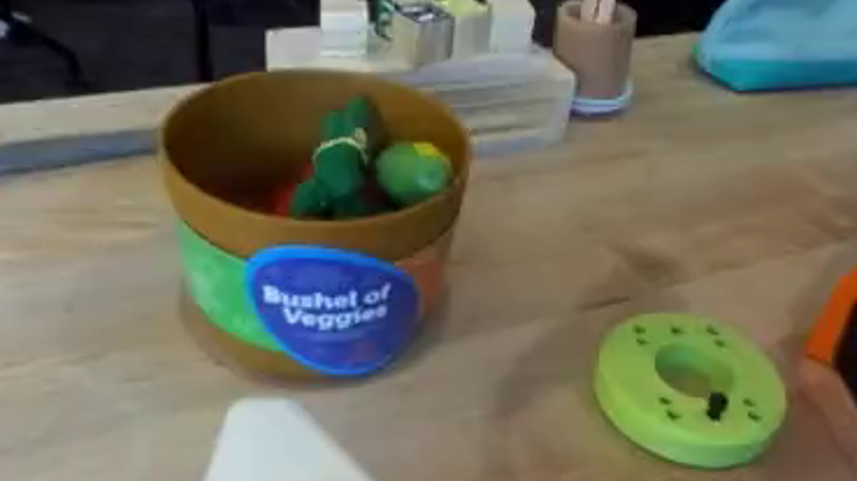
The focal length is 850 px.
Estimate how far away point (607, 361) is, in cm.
40.0
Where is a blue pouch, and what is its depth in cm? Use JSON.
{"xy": [818, 26], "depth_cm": 70.5}
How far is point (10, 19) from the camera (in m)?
2.501
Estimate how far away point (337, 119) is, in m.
0.408
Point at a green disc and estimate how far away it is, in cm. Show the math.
Pixel: (690, 391)
Edge pixels: (601, 344), (776, 431)
Span in the image = √((776 - 601)² + (431 - 344)²) = 195 px
Physical span ≈ 8.6 cm
Depth = focal length × physical span / span in the image = 850 × 8.6 / 195 = 37.5 cm
